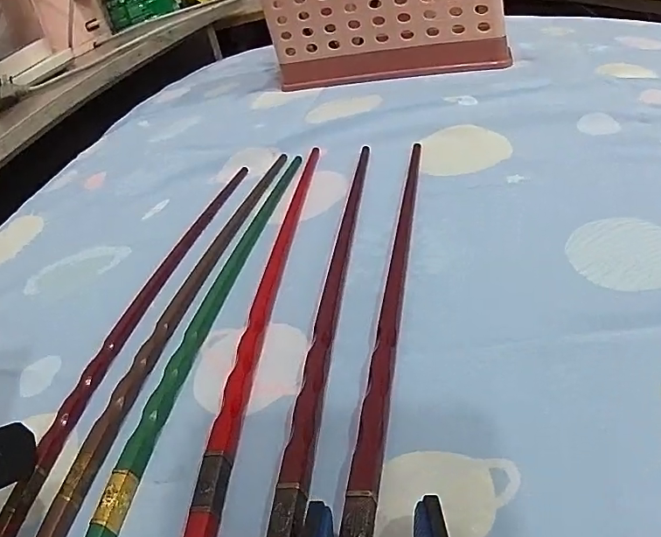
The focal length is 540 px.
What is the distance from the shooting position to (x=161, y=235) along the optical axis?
274 millimetres

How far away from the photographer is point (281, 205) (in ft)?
0.859

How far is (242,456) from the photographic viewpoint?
0.147 meters

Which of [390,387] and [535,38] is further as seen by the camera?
[535,38]

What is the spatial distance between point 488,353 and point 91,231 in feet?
0.829

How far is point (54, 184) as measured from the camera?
422mm

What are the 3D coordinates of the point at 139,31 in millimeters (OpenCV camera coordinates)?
(-267, -343, 681)

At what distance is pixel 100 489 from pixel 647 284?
0.192m

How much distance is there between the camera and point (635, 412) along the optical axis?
0.125m

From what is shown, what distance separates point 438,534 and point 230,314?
12.8cm

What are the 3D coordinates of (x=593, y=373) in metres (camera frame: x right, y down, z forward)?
(0.075, 0.028, 0.139)

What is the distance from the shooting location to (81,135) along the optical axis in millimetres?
514

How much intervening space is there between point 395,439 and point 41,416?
14.2 centimetres

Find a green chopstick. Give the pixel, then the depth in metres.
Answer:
(190, 358), 0.187 metres

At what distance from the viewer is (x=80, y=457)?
0.159 metres

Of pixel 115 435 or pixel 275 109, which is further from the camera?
pixel 275 109

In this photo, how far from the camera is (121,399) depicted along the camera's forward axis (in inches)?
6.96
